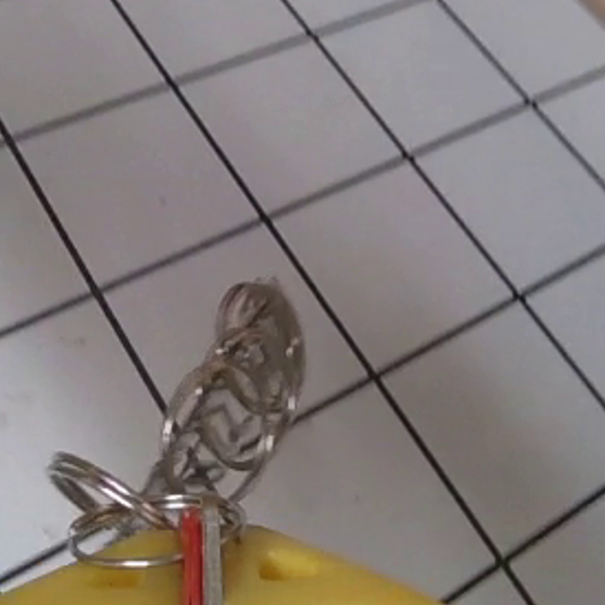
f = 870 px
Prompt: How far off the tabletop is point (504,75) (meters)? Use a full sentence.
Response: Relative to the tabletop, the height of point (504,75) is 0.000 metres.

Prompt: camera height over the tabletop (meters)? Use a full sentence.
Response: The lens's height over the tabletop is 0.376 metres.

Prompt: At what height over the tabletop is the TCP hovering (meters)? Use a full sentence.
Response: The fingertips are 0.280 metres off the tabletop.

